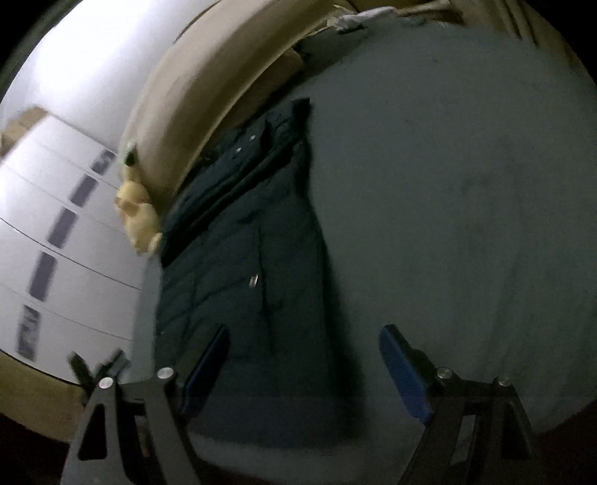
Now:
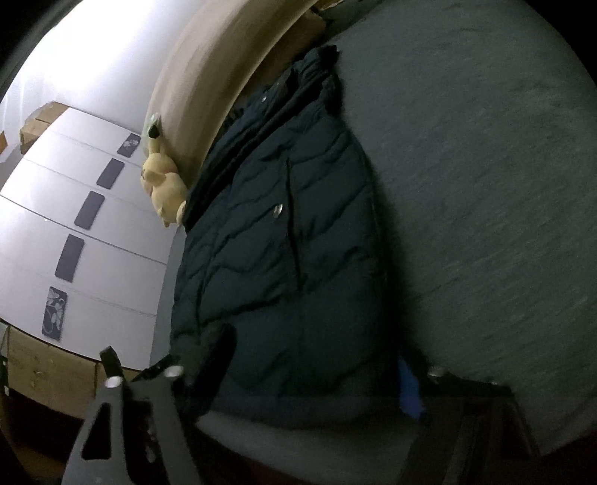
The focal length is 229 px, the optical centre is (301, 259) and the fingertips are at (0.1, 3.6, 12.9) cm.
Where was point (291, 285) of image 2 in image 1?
[267, 349]
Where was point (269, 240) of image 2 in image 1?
[247, 305]
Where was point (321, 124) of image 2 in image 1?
[289, 201]
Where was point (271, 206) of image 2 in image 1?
[247, 275]
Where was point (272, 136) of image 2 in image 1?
[245, 197]
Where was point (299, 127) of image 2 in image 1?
[270, 197]
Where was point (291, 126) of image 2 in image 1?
[264, 194]
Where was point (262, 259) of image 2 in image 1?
[242, 320]
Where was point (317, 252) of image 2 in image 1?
[285, 322]
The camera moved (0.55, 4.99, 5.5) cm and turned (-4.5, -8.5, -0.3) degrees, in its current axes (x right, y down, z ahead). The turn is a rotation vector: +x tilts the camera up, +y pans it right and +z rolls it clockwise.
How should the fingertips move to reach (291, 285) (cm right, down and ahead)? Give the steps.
In image 1: (267, 349)
Lens distortion: too large to triangulate
Depth ≈ 17.5 cm
Right of the camera = (x − centre x) × depth / focal length = (291 − 301) × 17.5 / 229 = -0.8 cm
Down from the camera = (y − centre y) × depth / focal length = (285 − 259) × 17.5 / 229 = 2.0 cm
Offset = (right, down, depth) − fingertips = (-0.8, 2.0, 17.5) − (0.1, 3.6, 12.9) = (-0.9, -1.6, 4.6) cm
If I closed now, would that point be between the fingertips? no
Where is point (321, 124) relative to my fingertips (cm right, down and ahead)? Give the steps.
In image 1: (289, 201)
Lens distortion: too large to triangulate
Depth ≈ 21.9 cm
Right of the camera ≈ 2.2 cm
Down from the camera ≈ -14.8 cm
Offset = (right, down, depth) − fingertips = (2.2, -14.8, 21.9) − (0.1, 3.6, 12.9) = (2.1, -18.4, 9.0) cm
If I closed now, would that point be between the fingertips? no
